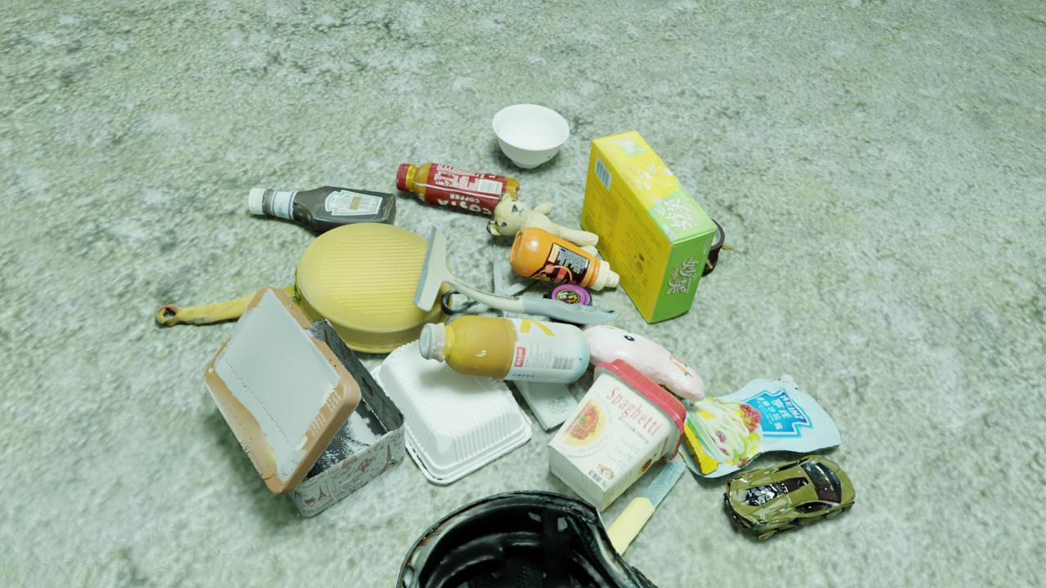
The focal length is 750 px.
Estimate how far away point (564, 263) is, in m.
0.96
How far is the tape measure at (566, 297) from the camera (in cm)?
96.3
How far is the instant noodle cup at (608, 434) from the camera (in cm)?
80.1
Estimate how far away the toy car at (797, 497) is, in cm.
81.4
